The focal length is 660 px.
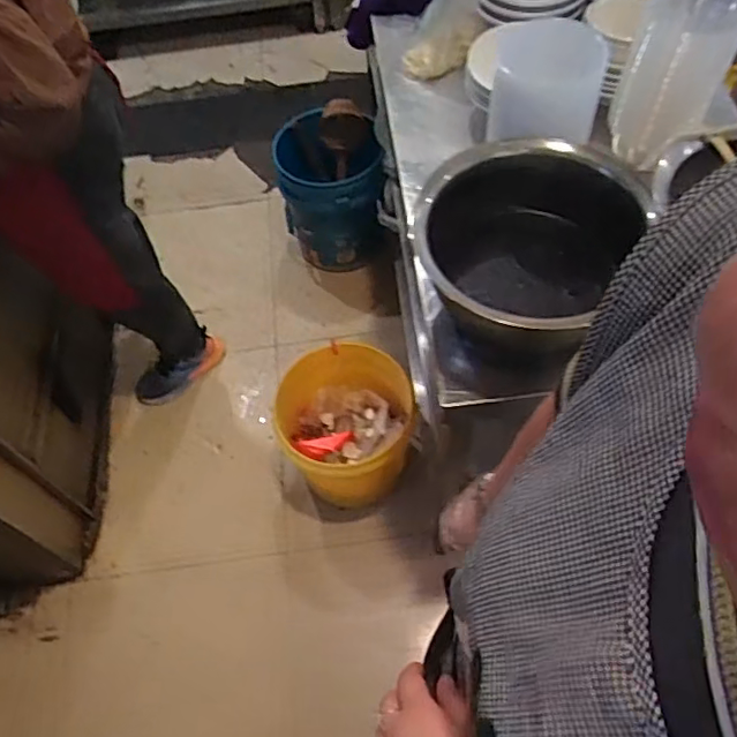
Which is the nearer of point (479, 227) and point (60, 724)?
point (479, 227)

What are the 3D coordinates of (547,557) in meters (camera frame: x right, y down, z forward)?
(0.087, 0.092, 0.322)

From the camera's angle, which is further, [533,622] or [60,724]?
[60,724]

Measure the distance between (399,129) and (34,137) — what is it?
1.787 feet

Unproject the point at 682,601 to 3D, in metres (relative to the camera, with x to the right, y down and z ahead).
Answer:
(0.118, 0.088, 0.251)

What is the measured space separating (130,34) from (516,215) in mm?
1917

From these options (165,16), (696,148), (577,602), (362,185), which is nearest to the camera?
(577,602)

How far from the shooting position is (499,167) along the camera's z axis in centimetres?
85.8

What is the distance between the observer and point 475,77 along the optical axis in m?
1.00

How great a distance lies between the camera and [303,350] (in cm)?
174.7

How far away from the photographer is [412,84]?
3.650 feet

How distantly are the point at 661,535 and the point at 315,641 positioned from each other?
122.1cm

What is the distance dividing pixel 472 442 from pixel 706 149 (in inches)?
29.19

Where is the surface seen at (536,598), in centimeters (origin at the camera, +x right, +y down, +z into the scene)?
(8.1, 11.0, 32.0)

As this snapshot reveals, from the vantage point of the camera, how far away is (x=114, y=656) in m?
1.39

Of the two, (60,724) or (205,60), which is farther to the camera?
(205,60)

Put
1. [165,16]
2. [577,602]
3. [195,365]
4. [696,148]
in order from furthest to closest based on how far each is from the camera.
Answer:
1. [165,16]
2. [195,365]
3. [696,148]
4. [577,602]

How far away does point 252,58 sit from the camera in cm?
225.0

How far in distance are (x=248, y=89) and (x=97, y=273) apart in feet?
3.88

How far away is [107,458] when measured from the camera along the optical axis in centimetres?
167.5

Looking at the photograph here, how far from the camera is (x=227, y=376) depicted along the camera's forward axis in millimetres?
1745

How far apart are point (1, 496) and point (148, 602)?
0.40 m

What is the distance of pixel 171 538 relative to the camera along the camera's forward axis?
5.073 ft
